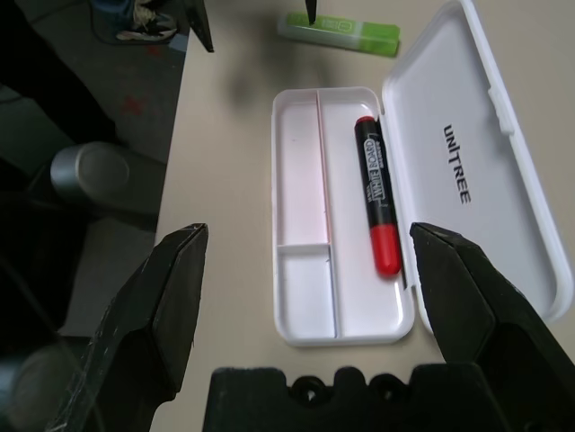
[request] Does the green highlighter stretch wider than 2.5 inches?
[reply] Nope.
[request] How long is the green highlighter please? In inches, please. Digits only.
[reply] 4
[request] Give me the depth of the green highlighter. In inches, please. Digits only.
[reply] 13
